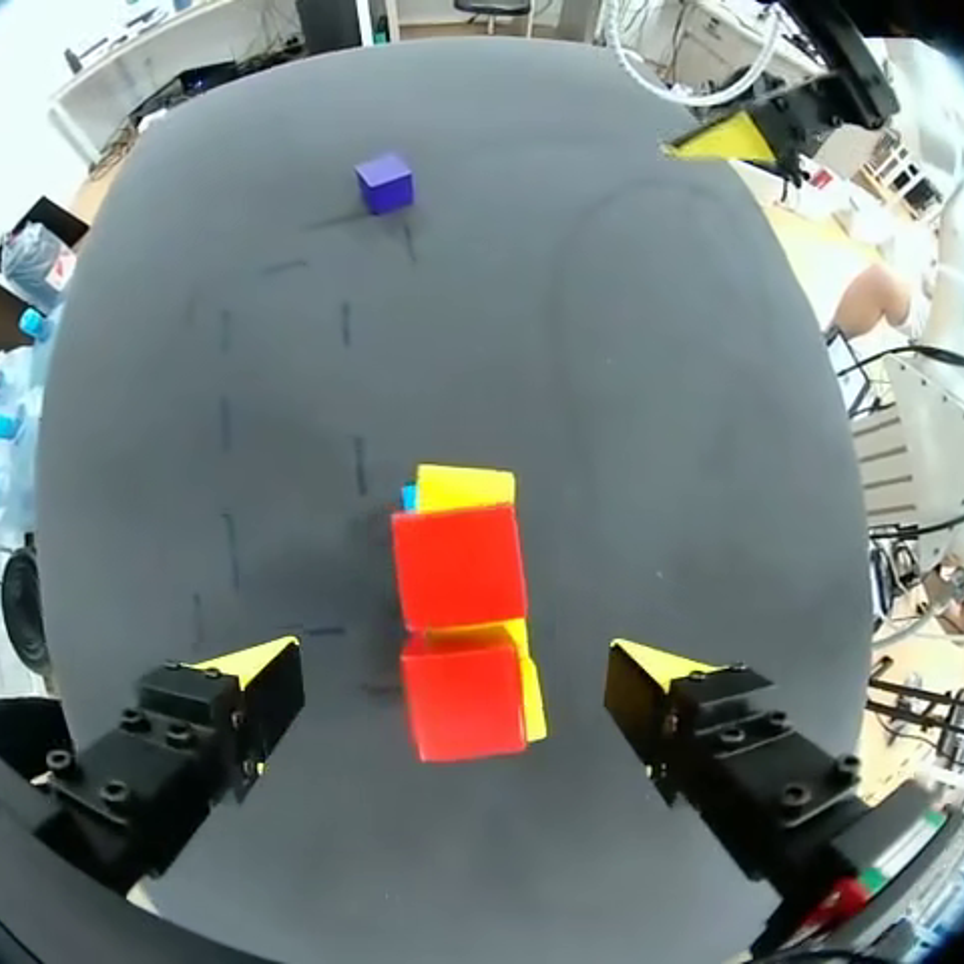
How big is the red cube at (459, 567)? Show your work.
Physical span ~ 3.1 cm
Opposite edges: (396, 573), (522, 562)
Span in pixels = sqrt((522 - 396)**2 + (573 - 562)**2) = 126 px
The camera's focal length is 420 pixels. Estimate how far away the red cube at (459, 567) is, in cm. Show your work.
Distance = focal length * physical span / span in pixels = 420 * 3.1 / 126 = 10.3 cm
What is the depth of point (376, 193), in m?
0.229
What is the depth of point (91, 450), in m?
0.229
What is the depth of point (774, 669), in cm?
20.8
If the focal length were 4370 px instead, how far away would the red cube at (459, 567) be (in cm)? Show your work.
Distance = focal length * physical span / span in pixels = 4370 * 3.1 / 126 = 107.5 cm
